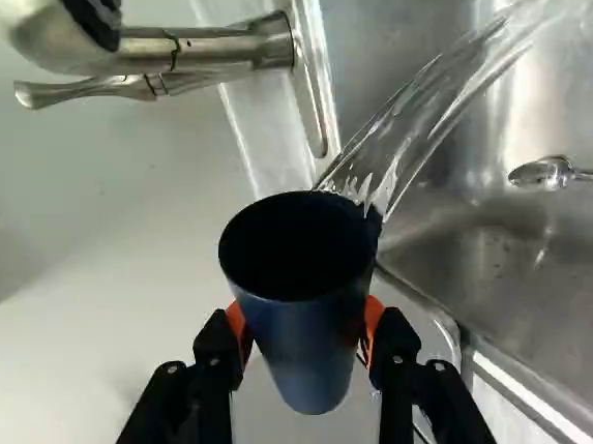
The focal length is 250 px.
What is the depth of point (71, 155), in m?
0.327
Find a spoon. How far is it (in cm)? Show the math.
Position in the image: (543, 174)
Edges: (567, 158), (567, 187)
Apparent size = 187 - 158 = 29 px
True size ~ 3.2 cm
Depth = focal length * true size / apparent size = 250 * 3.2 / 29 = 27.6 cm
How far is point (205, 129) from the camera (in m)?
0.373
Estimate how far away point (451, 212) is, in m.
0.339
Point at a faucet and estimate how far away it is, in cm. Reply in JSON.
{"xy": [212, 49], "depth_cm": 22.1}
